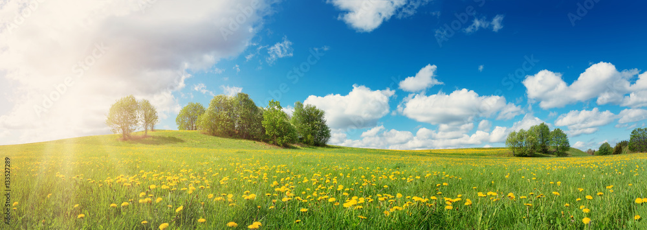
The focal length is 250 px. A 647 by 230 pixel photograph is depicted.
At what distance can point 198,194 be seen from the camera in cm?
413

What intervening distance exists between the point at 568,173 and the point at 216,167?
11583 millimetres

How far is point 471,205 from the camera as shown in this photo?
3842mm

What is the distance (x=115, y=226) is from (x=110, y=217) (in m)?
0.55

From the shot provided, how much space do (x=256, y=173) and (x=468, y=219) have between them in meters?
5.04

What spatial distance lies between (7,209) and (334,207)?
475 centimetres

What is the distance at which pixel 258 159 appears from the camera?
1351 cm

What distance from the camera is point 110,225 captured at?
2.93m

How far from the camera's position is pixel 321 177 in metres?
6.60

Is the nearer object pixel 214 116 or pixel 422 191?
pixel 422 191

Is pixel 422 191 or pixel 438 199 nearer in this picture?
pixel 438 199

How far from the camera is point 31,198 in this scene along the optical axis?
416 centimetres

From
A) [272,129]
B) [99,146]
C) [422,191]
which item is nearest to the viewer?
[422,191]

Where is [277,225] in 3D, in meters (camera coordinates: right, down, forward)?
(-0.57, 1.35, 3.12)

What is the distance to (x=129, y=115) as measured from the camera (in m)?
48.9

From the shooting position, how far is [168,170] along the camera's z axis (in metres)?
8.23

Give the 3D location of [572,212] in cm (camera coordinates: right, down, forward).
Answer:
(353, 139, 359)

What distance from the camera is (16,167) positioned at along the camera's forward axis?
27.5ft

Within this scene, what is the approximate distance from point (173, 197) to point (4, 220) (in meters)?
1.95

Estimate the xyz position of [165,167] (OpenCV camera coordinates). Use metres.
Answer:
(-5.53, 1.83, 8.84)

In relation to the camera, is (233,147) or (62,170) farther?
(233,147)

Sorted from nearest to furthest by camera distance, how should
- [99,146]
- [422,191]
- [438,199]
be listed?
[438,199] < [422,191] < [99,146]

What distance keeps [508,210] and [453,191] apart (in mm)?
1838
